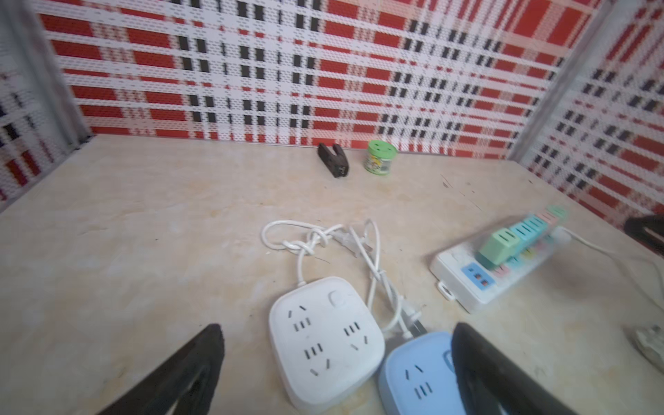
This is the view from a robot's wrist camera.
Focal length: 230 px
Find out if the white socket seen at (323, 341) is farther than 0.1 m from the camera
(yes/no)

yes

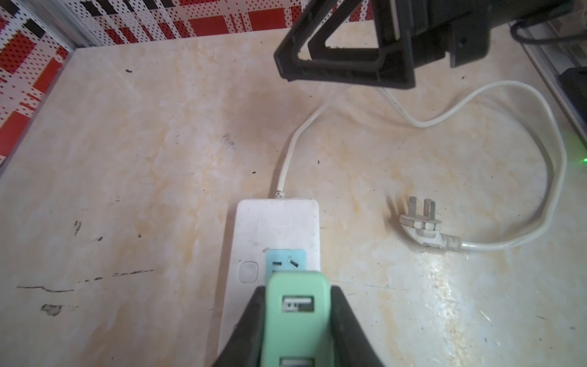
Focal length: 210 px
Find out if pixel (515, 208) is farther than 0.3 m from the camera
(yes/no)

no

